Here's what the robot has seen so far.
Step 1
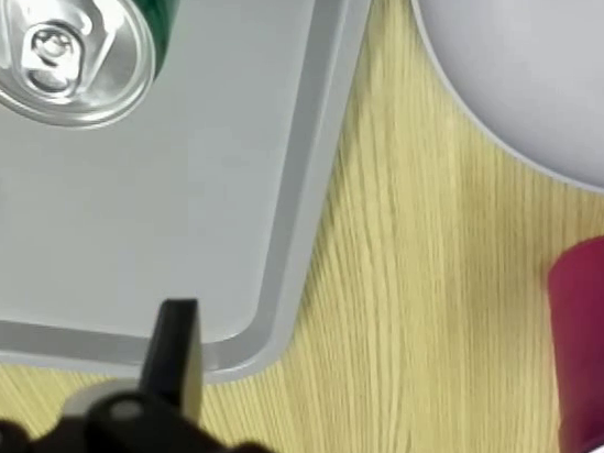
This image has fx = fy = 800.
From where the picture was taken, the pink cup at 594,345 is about 0.355m away.
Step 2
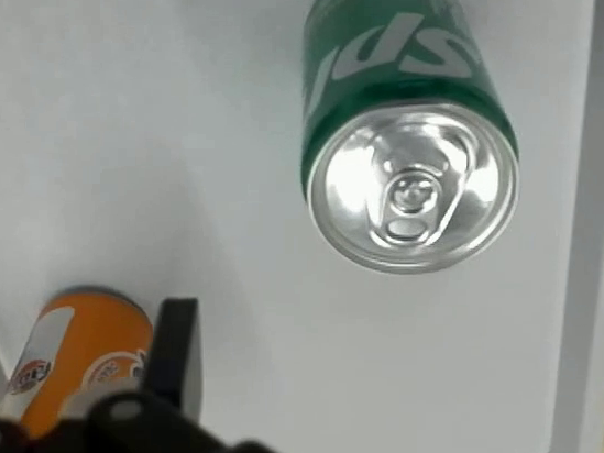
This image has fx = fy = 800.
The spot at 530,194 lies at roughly 0.328m from the camera.
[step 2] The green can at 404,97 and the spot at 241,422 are 0.254m apart.
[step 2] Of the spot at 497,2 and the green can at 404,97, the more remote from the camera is the spot at 497,2.
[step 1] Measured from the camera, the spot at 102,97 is 0.218m away.
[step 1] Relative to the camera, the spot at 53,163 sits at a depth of 0.369m.
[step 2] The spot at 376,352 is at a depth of 0.377m.
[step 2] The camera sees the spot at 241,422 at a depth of 0.404m.
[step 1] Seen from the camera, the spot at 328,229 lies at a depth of 0.399m.
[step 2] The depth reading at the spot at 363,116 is 0.195m.
